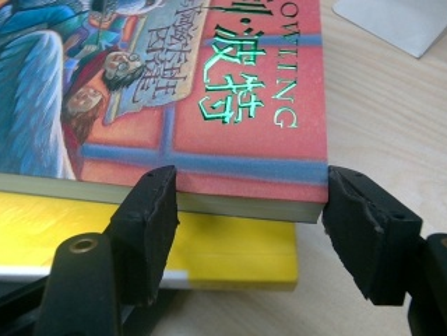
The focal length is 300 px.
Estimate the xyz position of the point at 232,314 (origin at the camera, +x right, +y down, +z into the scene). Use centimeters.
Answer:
(0.4, 7.0, 14.5)

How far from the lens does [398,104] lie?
0.200m

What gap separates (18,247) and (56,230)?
19 mm

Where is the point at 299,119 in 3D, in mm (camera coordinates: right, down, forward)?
(26, -16, 102)

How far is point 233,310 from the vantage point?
0.480ft

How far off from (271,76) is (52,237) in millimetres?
106

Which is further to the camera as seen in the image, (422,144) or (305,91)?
(422,144)

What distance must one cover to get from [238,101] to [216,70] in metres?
0.019

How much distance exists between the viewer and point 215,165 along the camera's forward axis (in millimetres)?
97

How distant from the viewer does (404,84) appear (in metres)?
0.208

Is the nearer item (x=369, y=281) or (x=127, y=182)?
(x=369, y=281)

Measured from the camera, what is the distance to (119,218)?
0.066 m

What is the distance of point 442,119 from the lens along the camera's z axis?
0.635 ft

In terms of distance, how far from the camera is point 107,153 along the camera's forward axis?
10.2 cm

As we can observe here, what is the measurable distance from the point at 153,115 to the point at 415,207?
5.88 inches

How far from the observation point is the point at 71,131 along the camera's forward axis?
0.356 feet

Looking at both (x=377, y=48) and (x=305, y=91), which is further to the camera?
(x=377, y=48)
